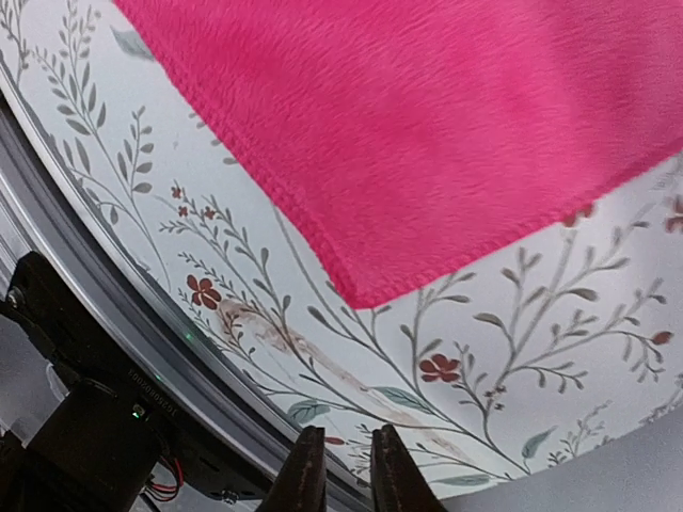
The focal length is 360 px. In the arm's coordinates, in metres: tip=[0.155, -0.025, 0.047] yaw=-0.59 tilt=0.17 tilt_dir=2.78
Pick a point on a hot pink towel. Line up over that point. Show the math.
Hot pink towel: pixel (423, 132)
Where the gripper would land: (364, 348)
Error right in the image ≈ 0.016 m
Error up in the image ≈ 0.075 m
Image right, in the arm's axes = (cos(yaw), sin(yaw)) = (cos(-0.59), sin(-0.59)) = (0.831, -0.556)
Image up, in the arm's axes = (-sin(yaw), cos(yaw)) = (0.556, 0.831)
Move = error right * image right + error up * image up = 0.016 * (0.831, -0.556) + 0.075 * (0.556, 0.831) = (0.055, 0.053) m
New position = tip + move = (0.155, -0.025) + (0.055, 0.053) = (0.210, 0.028) m
Distance to move = sqrt(0.055^2 + 0.053^2) = 0.076 m
Lined up already (within 0.02 m)? 0.076 >= 0.02, so no
